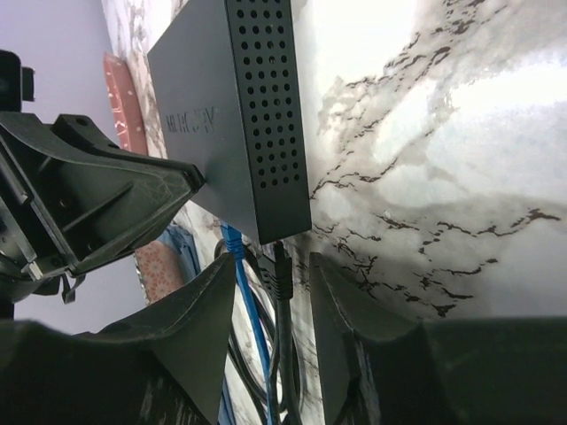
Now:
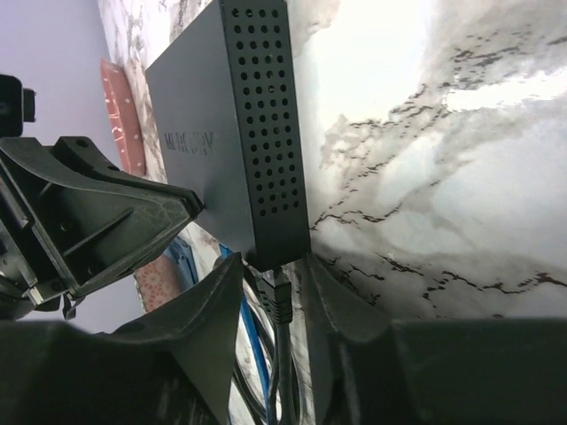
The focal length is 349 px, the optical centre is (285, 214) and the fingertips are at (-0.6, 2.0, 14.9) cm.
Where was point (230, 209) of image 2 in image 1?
[231, 183]
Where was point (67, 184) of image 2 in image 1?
[66, 158]
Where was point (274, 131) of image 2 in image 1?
[274, 102]
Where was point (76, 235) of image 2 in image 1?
[76, 210]
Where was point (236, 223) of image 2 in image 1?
[237, 198]
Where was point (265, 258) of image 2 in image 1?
[265, 232]
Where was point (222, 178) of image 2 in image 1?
[223, 153]
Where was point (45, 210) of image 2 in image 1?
[44, 185]
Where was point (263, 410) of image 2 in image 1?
[264, 393]
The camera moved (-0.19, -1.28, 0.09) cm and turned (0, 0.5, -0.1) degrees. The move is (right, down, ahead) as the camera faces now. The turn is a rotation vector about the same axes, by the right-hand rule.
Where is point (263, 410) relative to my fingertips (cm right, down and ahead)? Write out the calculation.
In image 1: (264, 393)
Lens distortion: small
With the camera's turn undone = (264, 393) rotated by (0, -0.5, 0.1) degrees = (261, 393)
Parallax in y = 393 − 410 = -17 px
Pixels from centre = 393 − 214 = 179 px
Depth = (focal length × move down − pixels from centre × move ahead) / parallax = (349 × (-1.28) − 179 × 0.09) / (-17) = (-446.72 − 16.11) / (-17) = -462.83 / (-17) = 27.2 cm
Right of the camera ≈ -1.8 cm
Down from the camera ≈ 15.5 cm
Offset = (right, down, depth) − fingertips = (-1.8, 15.5, 27.2) − (-0.6, 2.0, 14.9) = (-1.2, 13.5, 12.3) cm
Between the fingers? no
